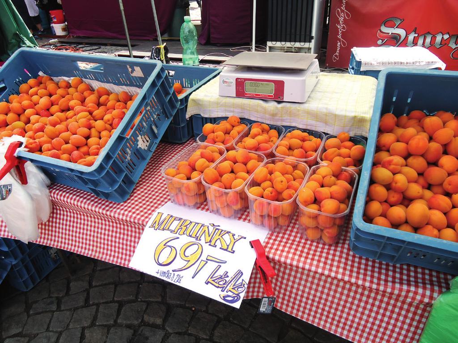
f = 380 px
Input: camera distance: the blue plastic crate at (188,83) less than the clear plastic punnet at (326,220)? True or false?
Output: False.
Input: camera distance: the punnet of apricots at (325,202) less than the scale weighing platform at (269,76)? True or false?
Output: True.
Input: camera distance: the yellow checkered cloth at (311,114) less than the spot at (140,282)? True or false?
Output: True.
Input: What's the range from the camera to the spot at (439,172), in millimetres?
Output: Roughly 829 mm from the viewpoint.
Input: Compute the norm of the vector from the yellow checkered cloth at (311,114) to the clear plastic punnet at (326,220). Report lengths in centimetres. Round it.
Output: Looks like 37 cm.
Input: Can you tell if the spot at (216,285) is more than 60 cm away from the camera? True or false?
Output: True.
